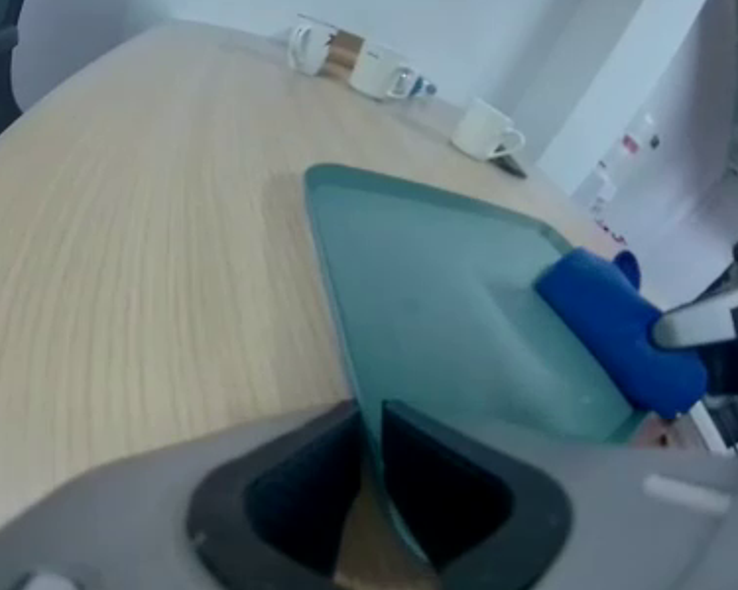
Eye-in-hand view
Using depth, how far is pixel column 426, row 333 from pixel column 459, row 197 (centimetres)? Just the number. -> 16.8
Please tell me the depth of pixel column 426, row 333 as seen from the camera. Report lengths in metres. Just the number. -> 0.157
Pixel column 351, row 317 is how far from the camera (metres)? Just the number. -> 0.147
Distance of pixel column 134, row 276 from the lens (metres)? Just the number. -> 0.105
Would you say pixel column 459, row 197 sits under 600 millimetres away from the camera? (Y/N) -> Y
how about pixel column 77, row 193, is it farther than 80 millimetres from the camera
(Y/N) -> Y
